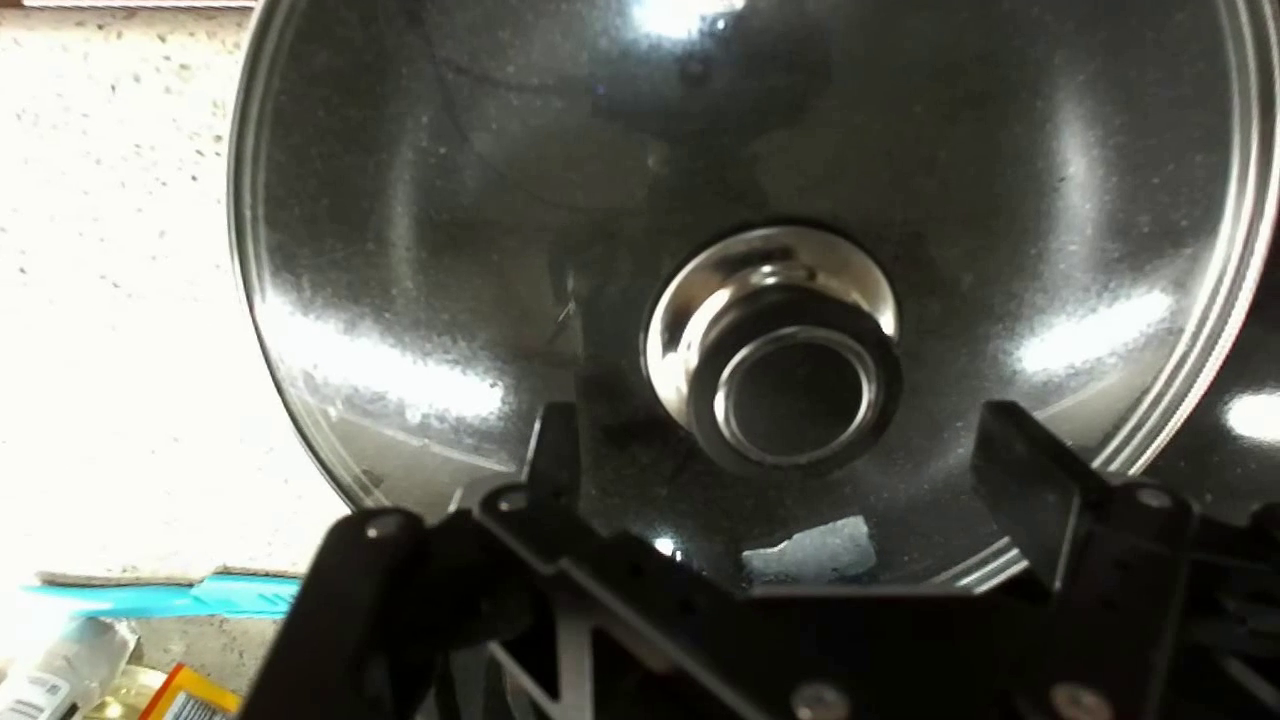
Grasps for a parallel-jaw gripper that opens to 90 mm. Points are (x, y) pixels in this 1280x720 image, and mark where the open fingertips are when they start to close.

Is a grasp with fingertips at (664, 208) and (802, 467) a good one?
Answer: Yes

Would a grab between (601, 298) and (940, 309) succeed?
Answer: Yes

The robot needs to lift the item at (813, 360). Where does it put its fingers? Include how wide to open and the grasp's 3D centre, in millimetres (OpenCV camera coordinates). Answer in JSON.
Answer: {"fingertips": [[746, 140], [751, 481]], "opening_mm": 87, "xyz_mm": [25, -8, 176]}

